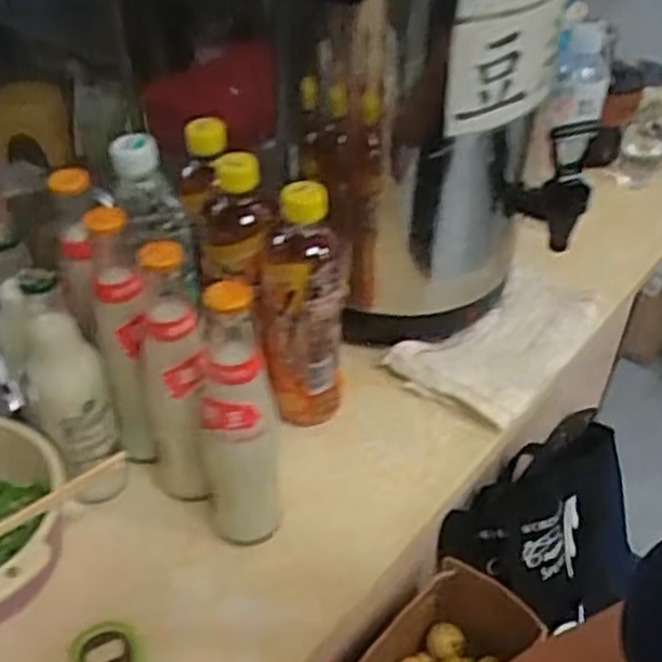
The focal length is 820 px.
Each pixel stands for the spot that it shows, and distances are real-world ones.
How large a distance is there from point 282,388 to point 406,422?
0.116m

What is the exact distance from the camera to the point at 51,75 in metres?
2.618

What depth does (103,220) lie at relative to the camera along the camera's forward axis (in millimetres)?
543

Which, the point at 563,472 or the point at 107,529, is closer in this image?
the point at 107,529

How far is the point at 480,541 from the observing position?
3.488ft

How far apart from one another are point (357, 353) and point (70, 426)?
0.303 m

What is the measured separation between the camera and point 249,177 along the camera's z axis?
63.2 cm

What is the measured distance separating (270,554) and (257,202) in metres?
0.273

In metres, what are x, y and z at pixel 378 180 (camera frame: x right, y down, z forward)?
(0.040, -0.128, 0.718)

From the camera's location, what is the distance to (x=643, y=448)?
1.714 meters

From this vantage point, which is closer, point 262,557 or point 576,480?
point 262,557

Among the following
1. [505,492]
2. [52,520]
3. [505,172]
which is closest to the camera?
[52,520]

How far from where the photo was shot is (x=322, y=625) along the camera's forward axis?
59.3 cm

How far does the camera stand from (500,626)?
1.055 meters

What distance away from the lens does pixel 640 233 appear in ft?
3.184

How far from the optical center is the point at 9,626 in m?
0.556

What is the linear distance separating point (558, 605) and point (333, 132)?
28.47 inches

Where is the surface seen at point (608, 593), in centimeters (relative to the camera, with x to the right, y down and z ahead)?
(38.2, 36.1, 110.2)

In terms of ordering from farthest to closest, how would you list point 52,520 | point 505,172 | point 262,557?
point 505,172 → point 262,557 → point 52,520

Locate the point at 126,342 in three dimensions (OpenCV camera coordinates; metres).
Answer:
(-0.150, 0.009, 0.596)

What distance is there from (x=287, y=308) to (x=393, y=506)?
18.6 cm

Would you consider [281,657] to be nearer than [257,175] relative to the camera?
Yes

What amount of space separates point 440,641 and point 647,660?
745 mm
